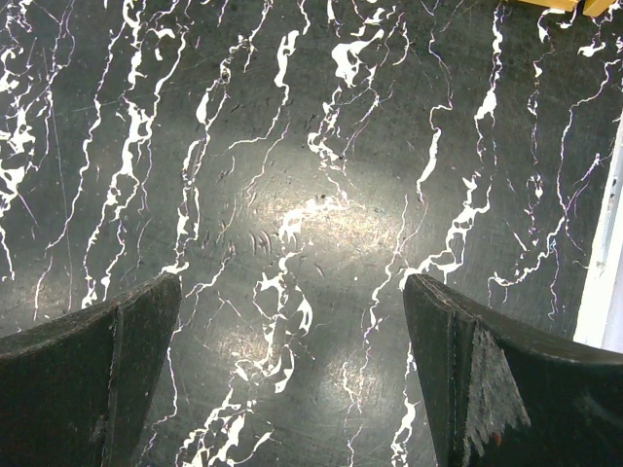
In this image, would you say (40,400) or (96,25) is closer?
(40,400)

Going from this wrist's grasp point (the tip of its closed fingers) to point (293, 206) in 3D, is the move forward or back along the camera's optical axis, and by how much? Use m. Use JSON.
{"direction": "forward", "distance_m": 0.171}

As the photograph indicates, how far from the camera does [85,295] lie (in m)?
0.32

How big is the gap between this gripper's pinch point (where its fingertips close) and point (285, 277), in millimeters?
168

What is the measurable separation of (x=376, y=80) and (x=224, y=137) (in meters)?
0.14

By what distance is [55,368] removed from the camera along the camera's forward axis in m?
0.07

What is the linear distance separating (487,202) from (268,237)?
0.18 m

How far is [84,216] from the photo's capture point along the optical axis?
32.3 centimetres

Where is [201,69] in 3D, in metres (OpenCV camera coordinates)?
(-0.097, -0.146, 0.330)

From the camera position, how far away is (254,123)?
0.33 metres

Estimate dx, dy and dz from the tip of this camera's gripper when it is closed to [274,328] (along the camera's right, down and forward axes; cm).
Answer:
(-2.3, 5.8, 16.4)

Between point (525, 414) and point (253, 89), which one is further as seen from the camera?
point (253, 89)

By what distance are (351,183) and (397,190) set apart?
3.8 centimetres

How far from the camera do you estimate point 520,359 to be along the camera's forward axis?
0.07 meters

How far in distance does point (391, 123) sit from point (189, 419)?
29.7 centimetres

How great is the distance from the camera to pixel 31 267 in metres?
0.32

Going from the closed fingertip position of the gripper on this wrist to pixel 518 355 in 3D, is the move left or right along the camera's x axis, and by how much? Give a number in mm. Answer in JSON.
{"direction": "right", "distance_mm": 47}

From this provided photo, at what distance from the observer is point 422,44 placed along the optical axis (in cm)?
32.7

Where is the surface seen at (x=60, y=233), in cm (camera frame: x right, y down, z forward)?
(-21.4, -0.4, 32.2)

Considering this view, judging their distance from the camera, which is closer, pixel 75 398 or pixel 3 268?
pixel 75 398

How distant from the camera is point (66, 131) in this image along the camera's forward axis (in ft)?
1.08

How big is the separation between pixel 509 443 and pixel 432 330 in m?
0.04

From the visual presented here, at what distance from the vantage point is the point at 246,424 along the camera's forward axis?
1.011 feet

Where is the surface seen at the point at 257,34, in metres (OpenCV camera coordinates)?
(-0.048, -0.177, 0.332)

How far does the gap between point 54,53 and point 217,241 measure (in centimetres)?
22.4
